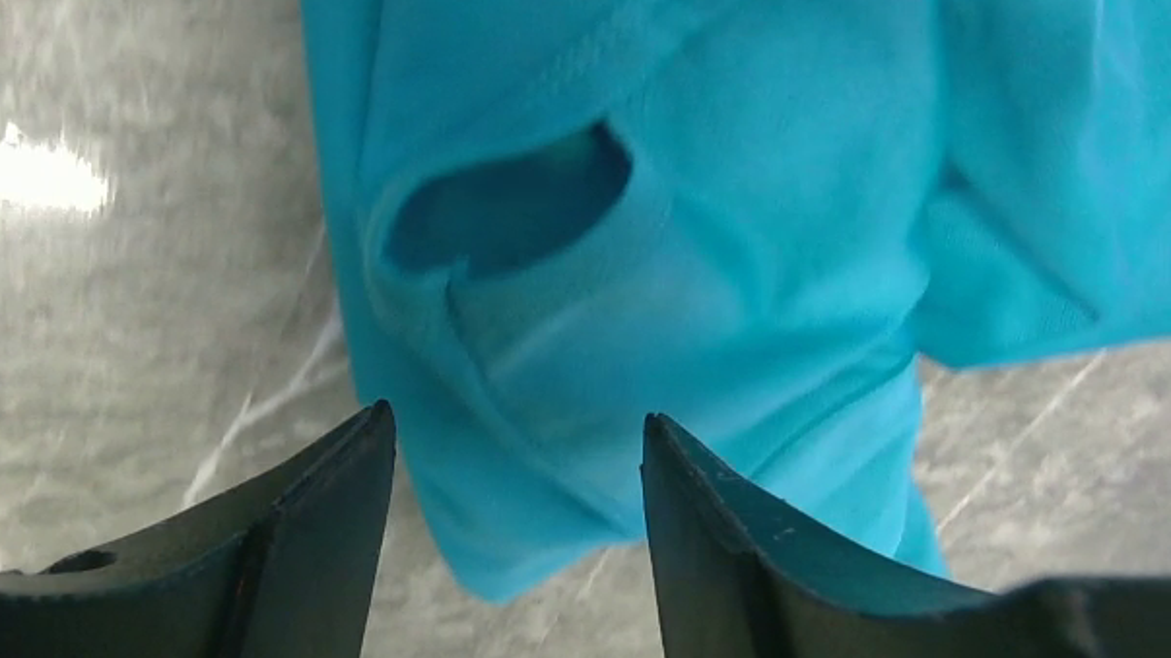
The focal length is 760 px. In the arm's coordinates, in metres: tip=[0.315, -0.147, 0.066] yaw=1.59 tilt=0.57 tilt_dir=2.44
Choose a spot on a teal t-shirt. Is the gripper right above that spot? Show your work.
Teal t-shirt: at (702, 146)
Where the gripper would land: (499, 401)
Gap right in the picture ≈ 0.043 m
Gap up in the picture ≈ 0.050 m
Picture right, in the arm's axes = (cos(yaw), sin(yaw)) = (cos(1.59), sin(1.59)) = (-0.019, 1.000)
Picture up, in the arm's axes = (-sin(yaw), cos(yaw)) = (-1.000, -0.019)
Move = gap right × picture right + gap up × picture up = 0.043 × (-0.019, 1.000) + 0.050 × (-1.000, -0.019) = (-0.051, 0.042) m
Target = tip + move = (0.315, -0.147) + (-0.051, 0.042) = (0.264, -0.105) m
Distance to move = √((-0.051)² + 0.042²) = 0.066 m
Lined up (within 0.02 m)? 0.066 ≥ 0.02, so no
